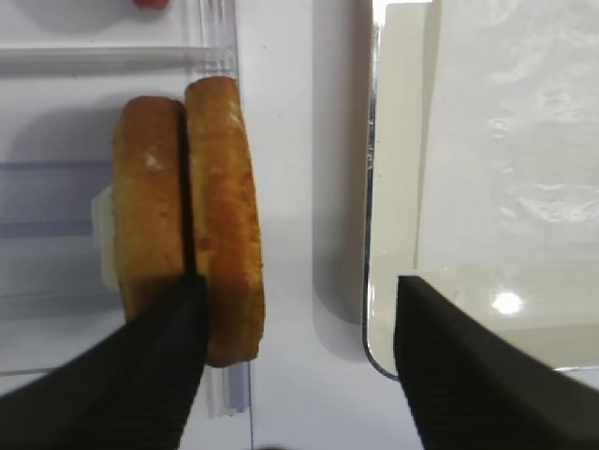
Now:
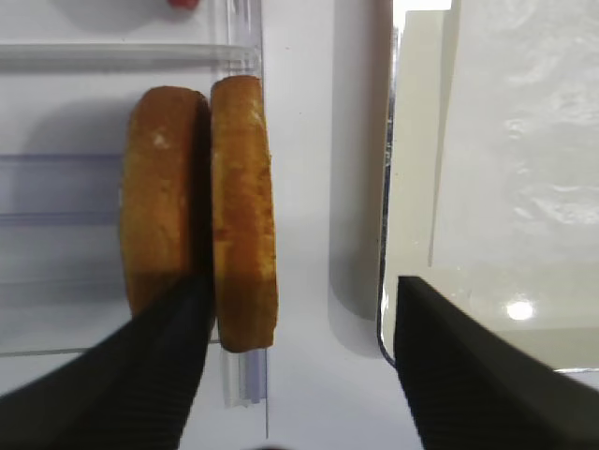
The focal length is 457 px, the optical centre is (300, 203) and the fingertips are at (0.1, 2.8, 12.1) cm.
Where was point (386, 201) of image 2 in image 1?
[369, 204]
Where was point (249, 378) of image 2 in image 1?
[233, 386]
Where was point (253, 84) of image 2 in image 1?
[229, 86]
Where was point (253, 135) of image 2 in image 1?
[232, 138]
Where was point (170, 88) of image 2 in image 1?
[150, 98]
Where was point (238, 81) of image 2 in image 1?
[214, 82]
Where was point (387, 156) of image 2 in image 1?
[370, 158]
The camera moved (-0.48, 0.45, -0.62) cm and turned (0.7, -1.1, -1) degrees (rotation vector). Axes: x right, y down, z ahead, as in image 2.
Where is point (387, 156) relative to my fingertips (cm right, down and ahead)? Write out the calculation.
In image 1: (370, 158)
Lens distortion: small
Corrected for the turn = (370, 158) rotated by (-0.7, 1.1, 1) degrees = (380, 165)
Shift in y = 165 − 156 = 9 px, too small to triangulate
Estimated depth ≈ 21.7 cm
Right of the camera = (x − centre x) × depth ÷ focal length = (387 − 300) × 21.7 ÷ 457 = 4.1 cm
Down from the camera = (y − centre y) × depth ÷ focal length = (156 − 203) × 21.7 ÷ 457 = -2.2 cm
Offset = (right, down, depth) − fingertips = (4.1, -2.2, 21.7) − (0.1, 2.8, 12.1) = (4.0, -5.0, 9.6) cm
If I closed now, would that point be between the fingertips? no
